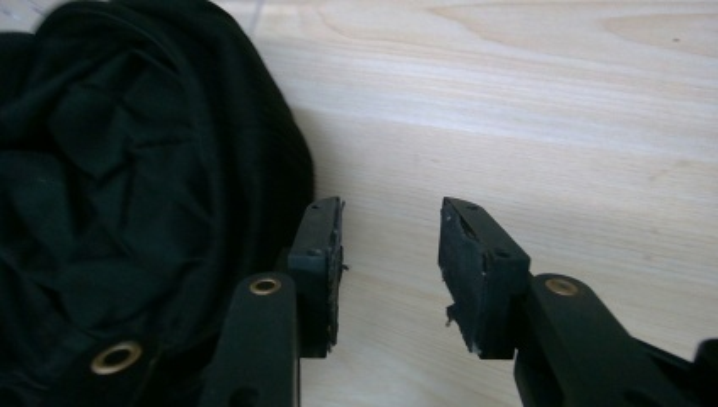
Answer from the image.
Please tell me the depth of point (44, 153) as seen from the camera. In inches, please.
Its depth is about 8.3 in.
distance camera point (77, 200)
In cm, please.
It's 20.5 cm away.
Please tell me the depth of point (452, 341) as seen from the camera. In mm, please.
170 mm, roughly.
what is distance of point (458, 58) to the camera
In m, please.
Maybe 0.198 m.
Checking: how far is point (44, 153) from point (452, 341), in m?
About 0.248 m.
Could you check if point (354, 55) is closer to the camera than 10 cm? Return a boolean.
false
